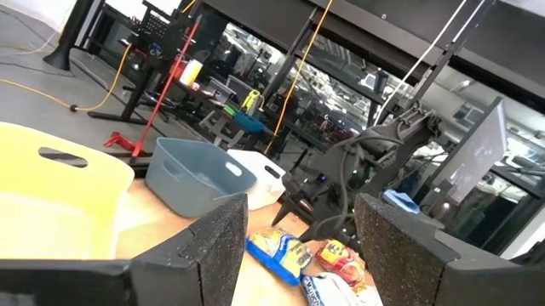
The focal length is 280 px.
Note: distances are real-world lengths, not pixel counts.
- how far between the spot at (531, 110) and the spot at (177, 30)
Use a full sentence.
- The spot at (531, 110) and the spot at (177, 30) sit about 3.62 m from each other.
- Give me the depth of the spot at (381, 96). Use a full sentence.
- The depth of the spot at (381, 96) is 3.18 m.
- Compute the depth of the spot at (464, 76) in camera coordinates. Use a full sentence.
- The camera sees the spot at (464, 76) at a depth of 3.06 m.
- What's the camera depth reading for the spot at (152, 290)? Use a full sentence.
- The distance between the lens and the spot at (152, 290) is 0.04 m.
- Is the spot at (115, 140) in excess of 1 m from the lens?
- Yes.
